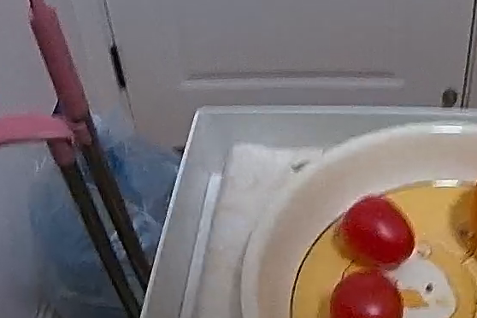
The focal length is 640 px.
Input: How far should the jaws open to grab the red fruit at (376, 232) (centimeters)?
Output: I'd estimate 3.0 cm.
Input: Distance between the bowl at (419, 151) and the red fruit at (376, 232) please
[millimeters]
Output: Close to 63 mm.
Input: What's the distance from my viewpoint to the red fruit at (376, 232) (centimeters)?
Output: Estimated at 28.5 cm.
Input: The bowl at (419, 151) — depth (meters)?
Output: Its depth is about 0.325 m.
